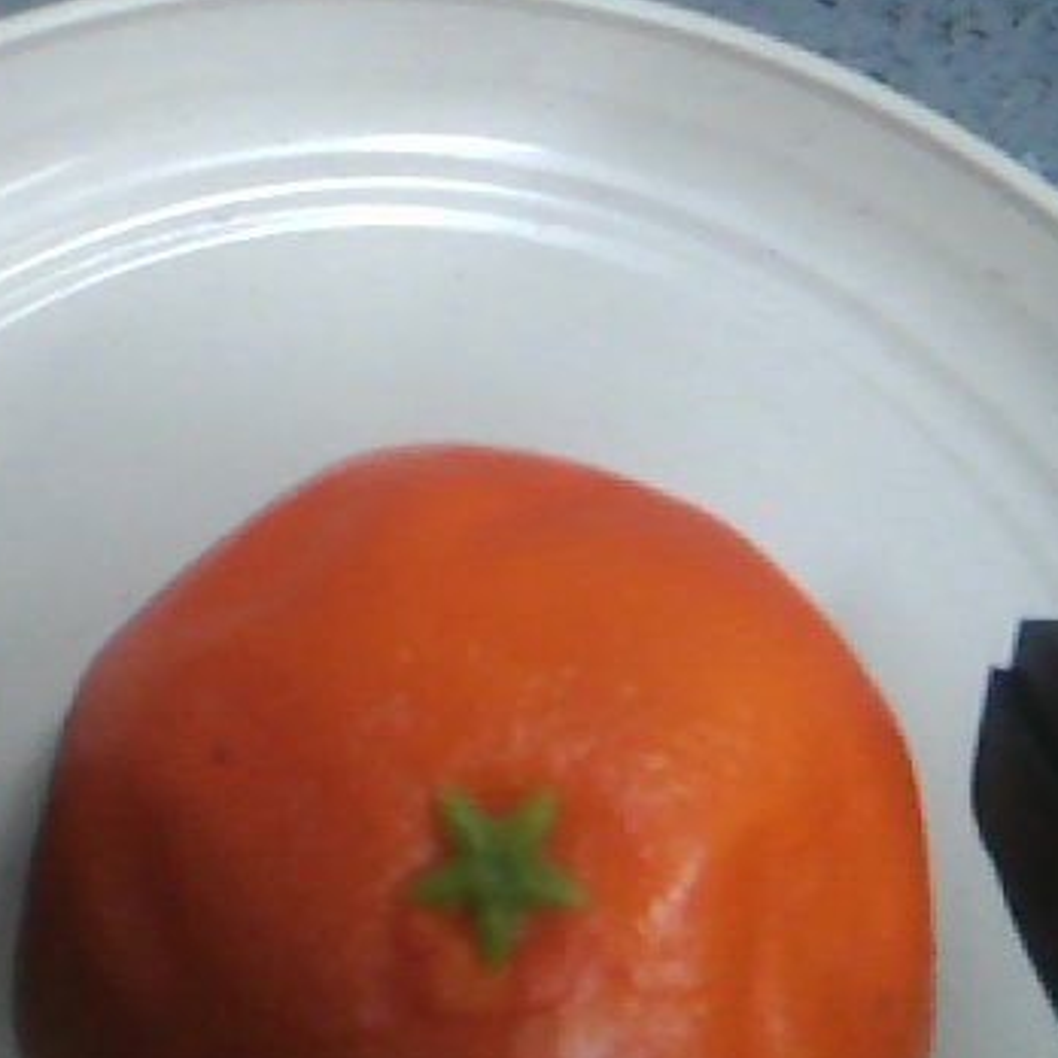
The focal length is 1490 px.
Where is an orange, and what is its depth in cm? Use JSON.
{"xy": [481, 840], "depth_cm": 9.6}
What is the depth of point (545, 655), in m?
0.104
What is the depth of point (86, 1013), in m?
0.107
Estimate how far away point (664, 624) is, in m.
0.107
